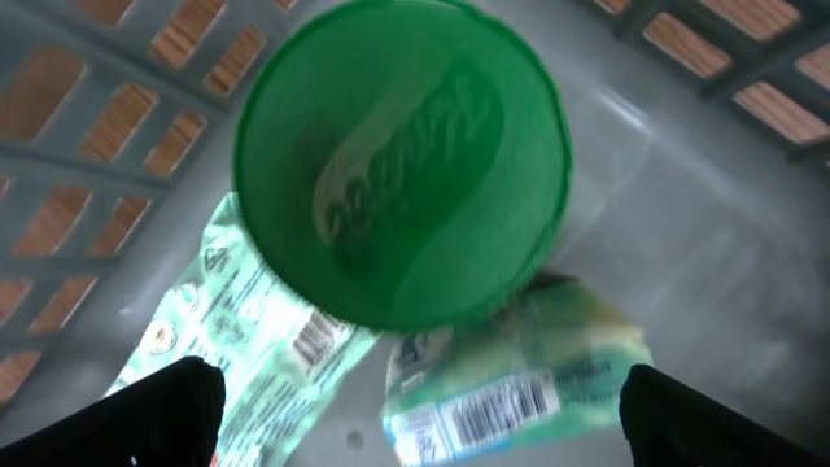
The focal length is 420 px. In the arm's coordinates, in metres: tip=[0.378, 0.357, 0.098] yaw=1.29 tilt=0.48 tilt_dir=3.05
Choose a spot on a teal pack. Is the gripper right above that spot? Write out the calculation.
Teal pack: pixel (509, 383)
Going straight down, the gripper lands at: (423, 351)
Gap right in the image ≈ 0.024 m
Gap up in the image ≈ -0.007 m
Image right, in the arm's axes = (cos(yaw), sin(yaw)) = (cos(1.29), sin(1.29)) = (0.277, 0.961)
Image up, in the arm's axes = (-sin(yaw), cos(yaw)) = (-0.961, 0.277)
Move = gap right * image right + gap up * image up = 0.024 * (0.277, 0.961) + (-0.007) * (-0.961, 0.277) = (0.013, 0.021) m
New position = tip + move = (0.378, 0.357) + (0.013, 0.021) = (0.391, 0.378) m
Distance to move = sqrt(0.013^2 + 0.021^2) = 0.025 m
Lined up (within 0.02 m)? 0.025 >= 0.02, so no
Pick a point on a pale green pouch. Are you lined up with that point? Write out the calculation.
Pale green pouch: pixel (231, 318)
Going straight down, the gripper lands at: (423, 351)
Gap right in the image ≈ -0.069 m
Gap up in the image ≈ 0.004 m
Image right, in the arm's axes = (cos(yaw), sin(yaw)) = (cos(1.29), sin(1.29)) = (0.277, 0.961)
Image up, in the arm's axes = (-sin(yaw), cos(yaw)) = (-0.961, 0.277)
Move = gap right * image right + gap up * image up = -0.069 * (0.277, 0.961) + 0.004 * (-0.961, 0.277) = (-0.023, -0.065) m
New position = tip + move = (0.378, 0.357) + (-0.023, -0.065) = (0.355, 0.292) m
Distance to move = sqrt((-0.023)^2 + (-0.065)^2) = 0.069 m
Lined up (within 0.02 m)? 0.069 >= 0.02, so no
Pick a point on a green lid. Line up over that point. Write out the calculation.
Green lid: pixel (402, 162)
Going straight down, the gripper lands at: (423, 351)
Gap right in the image ≈ -0.001 m
Gap up in the image ≈ 0.047 m
Image right, in the arm's axes = (cos(yaw), sin(yaw)) = (cos(1.29), sin(1.29)) = (0.277, 0.961)
Image up, in the arm's axes = (-sin(yaw), cos(yaw)) = (-0.961, 0.277)
Move = gap right * image right + gap up * image up = -0.001 * (0.277, 0.961) + 0.047 * (-0.961, 0.277) = (-0.045, 0.012) m
New position = tip + move = (0.378, 0.357) + (-0.045, 0.012) = (0.333, 0.369) m
Distance to move = sqrt((-0.045)^2 + 0.012^2) = 0.047 m
Lined up before moving (within 0.02 m)? 0.047 >= 0.02, so no
